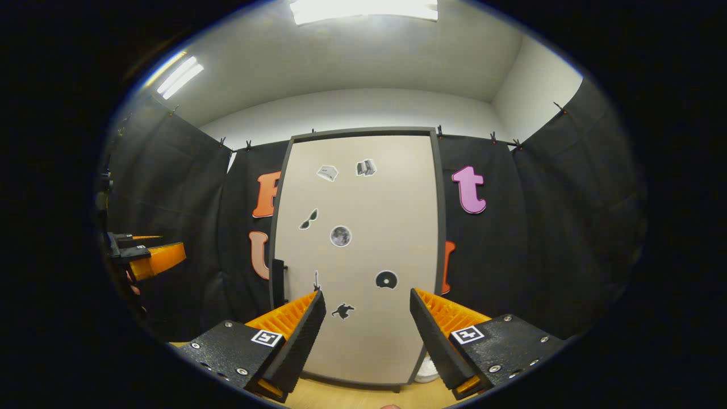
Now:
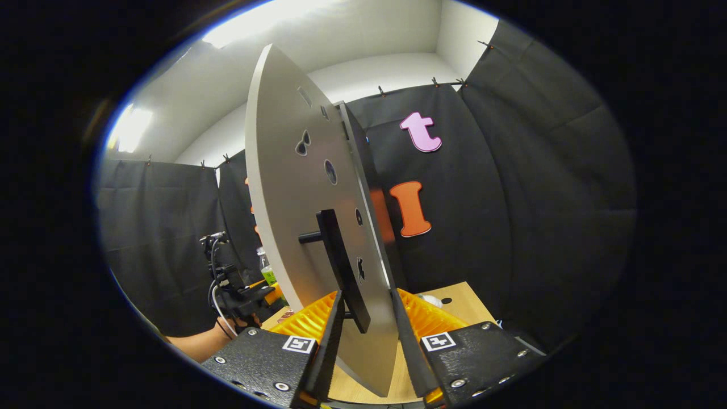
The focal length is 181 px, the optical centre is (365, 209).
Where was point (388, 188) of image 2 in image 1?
hidden
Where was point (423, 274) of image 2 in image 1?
hidden
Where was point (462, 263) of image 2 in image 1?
hidden
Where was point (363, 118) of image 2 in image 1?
hidden
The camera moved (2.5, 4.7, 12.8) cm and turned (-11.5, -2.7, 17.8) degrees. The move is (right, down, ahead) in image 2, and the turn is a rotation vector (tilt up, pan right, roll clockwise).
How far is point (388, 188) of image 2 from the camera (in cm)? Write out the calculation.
In image 1: hidden, so can't triangulate
Depth by eye: about 103.5 cm
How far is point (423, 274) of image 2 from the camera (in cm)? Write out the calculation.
In image 1: hidden, so can't triangulate
Depth by eye: about 99.5 cm
